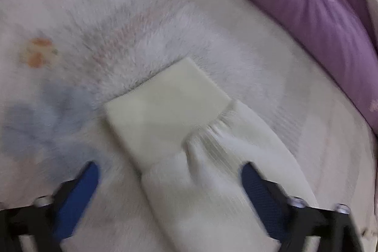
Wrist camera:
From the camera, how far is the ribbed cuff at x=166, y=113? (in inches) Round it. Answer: The camera is 6 in from the ribbed cuff at x=166, y=113.
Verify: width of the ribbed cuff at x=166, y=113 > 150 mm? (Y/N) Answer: N.
